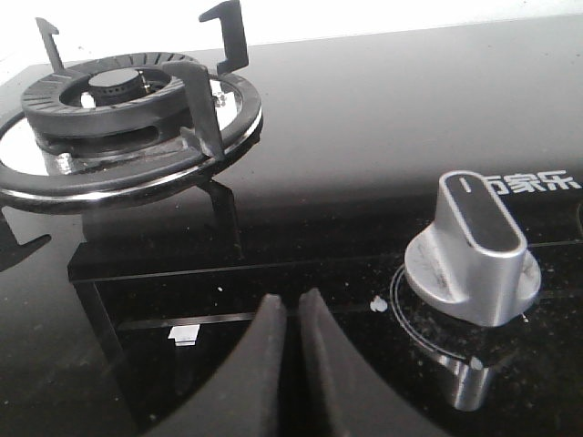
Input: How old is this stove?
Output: Can't tell from the photo.
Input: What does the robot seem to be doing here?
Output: It seems to be approaching a gas stove, perhaps to turn its knob.
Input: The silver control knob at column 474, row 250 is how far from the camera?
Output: 13.1 centimetres
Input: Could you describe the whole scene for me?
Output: A glossy black gas cooktop fills most of the view, with a round burner and its dark pan supports at the upper left. A silver knob sits on the right, near some white Chinese lettering. A blurry dark shape, probably part of the gripper, pokes in from the bottom edge.
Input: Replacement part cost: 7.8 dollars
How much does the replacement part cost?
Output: 7.8 dollars
